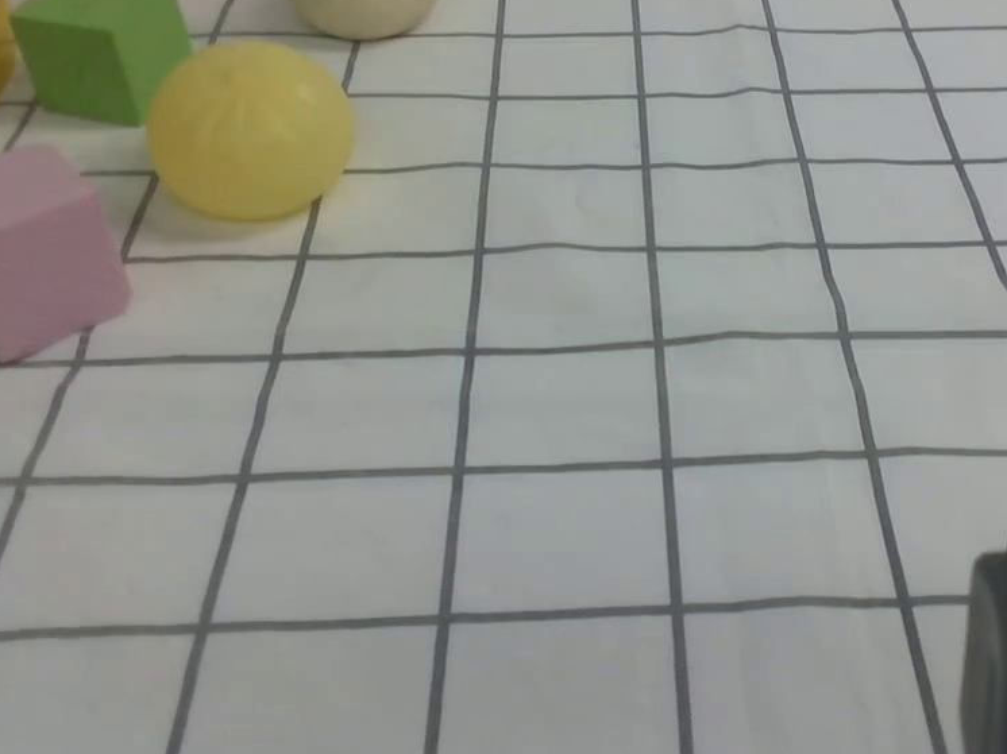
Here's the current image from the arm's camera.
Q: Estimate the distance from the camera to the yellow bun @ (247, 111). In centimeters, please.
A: about 32.6 centimetres
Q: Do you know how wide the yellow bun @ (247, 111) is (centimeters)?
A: about 5.3 centimetres
